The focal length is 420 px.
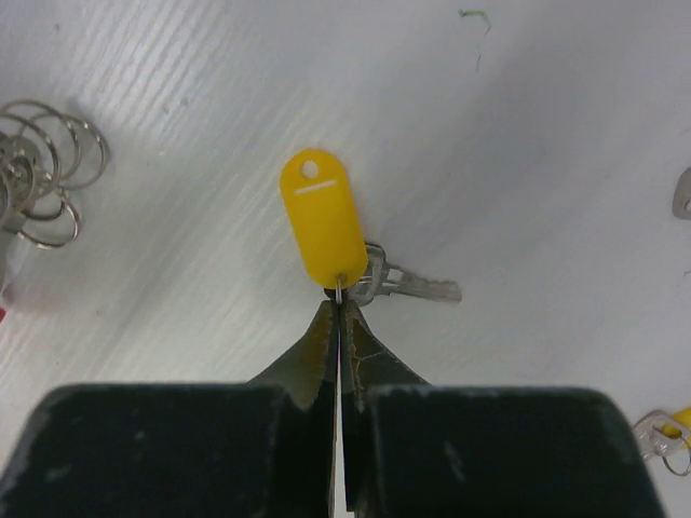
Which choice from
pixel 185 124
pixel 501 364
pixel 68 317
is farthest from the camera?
pixel 501 364

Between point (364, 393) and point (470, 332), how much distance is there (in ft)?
0.35

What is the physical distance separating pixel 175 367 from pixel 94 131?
3.47 inches

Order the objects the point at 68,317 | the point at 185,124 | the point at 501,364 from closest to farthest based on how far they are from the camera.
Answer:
the point at 185,124, the point at 68,317, the point at 501,364

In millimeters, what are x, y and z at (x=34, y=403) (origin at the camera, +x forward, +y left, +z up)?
(162, 121, -55)

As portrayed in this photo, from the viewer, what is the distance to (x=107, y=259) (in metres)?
0.14

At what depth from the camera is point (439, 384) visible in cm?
17.6

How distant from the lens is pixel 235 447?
31mm

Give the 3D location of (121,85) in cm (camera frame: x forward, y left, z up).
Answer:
(12.3, 6.6, 5.1)

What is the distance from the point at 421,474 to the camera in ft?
0.10

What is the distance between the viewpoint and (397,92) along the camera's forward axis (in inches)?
5.14

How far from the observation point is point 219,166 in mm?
134

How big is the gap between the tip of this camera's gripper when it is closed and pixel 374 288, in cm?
1.5

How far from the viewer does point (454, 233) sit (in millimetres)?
150

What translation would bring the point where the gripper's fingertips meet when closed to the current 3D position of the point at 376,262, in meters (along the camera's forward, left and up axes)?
(0.000, -0.013, 0.016)

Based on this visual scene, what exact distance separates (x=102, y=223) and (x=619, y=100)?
0.17m

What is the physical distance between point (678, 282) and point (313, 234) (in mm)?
148

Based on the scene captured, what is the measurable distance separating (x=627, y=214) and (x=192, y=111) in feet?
0.51

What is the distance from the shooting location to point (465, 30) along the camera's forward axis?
125 millimetres

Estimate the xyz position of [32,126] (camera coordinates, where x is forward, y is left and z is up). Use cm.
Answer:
(12.4, 9.3, 4.0)

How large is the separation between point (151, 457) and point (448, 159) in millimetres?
129

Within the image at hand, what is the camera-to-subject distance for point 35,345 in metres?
0.15

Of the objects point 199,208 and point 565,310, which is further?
point 565,310

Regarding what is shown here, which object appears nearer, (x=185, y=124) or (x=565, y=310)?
(x=185, y=124)

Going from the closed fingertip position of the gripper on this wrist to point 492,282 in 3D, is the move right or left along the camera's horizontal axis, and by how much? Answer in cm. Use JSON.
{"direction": "right", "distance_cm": 5.8}

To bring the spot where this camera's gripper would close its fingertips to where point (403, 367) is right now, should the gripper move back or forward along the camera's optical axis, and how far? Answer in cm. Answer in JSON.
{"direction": "back", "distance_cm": 6.1}
